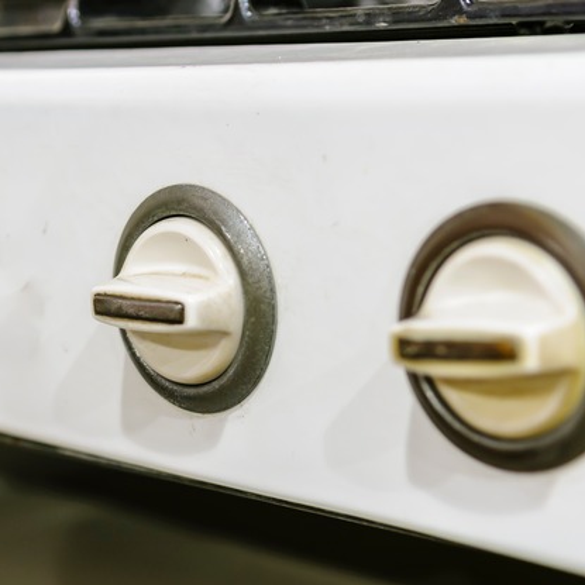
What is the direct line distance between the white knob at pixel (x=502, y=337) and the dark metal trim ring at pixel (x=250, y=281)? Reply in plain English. Straight-line distance, the white knob at pixel (x=502, y=337) to the dark metal trim ring at pixel (x=250, y=281): 9.0 cm.
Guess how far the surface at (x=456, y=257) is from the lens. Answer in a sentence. The z-distance from the camera to the surface at (x=456, y=257) is 45.5 cm.
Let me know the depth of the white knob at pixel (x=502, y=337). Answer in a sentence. The z-distance from the camera to the white knob at pixel (x=502, y=337) is 42.6 cm.
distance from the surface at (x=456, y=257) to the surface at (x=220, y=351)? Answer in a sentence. The surface at (x=456, y=257) and the surface at (x=220, y=351) sit about 7.5 cm from each other.
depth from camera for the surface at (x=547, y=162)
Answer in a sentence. The surface at (x=547, y=162) lies at roughly 43.9 cm from the camera.
